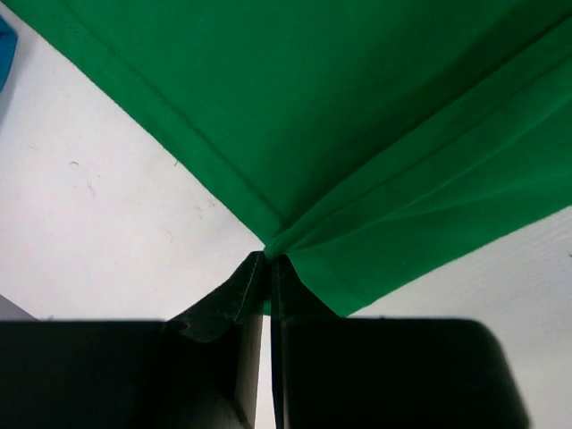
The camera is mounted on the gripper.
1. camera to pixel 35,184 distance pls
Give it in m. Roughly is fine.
0.21 meters
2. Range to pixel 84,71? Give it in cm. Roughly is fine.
16 centimeters
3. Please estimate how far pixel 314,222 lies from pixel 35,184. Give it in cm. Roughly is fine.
18 centimeters
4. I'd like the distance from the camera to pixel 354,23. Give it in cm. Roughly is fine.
12 centimeters
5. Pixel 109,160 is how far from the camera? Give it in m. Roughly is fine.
0.19 meters
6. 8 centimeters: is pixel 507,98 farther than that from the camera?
Yes
